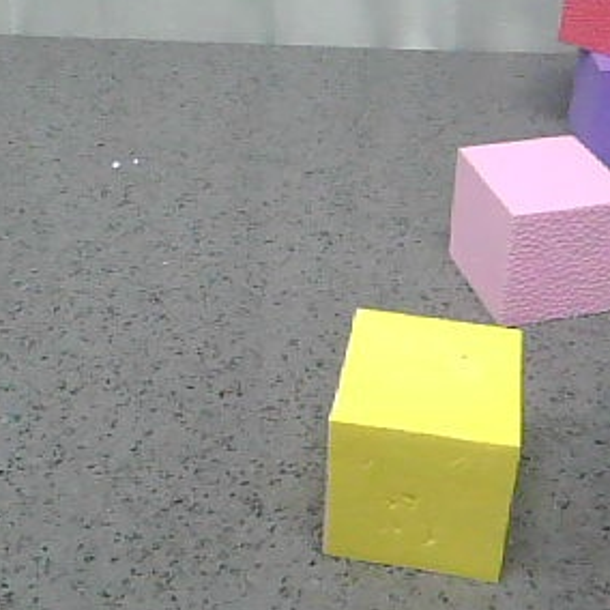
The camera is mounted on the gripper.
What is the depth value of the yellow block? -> 13.3 inches from the camera.
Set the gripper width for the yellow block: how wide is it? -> Roughly 2.3 inches.
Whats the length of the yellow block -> It's 3.2 inches long.
